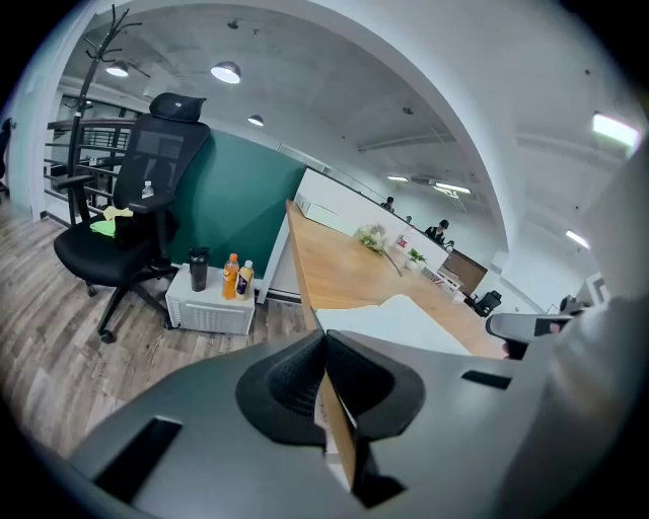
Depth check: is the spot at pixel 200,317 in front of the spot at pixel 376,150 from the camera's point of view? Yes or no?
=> Yes
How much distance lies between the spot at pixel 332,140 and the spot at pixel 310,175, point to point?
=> About 516.3 cm
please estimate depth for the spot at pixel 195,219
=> About 75.0 cm
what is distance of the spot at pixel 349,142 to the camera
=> About 468.5 cm
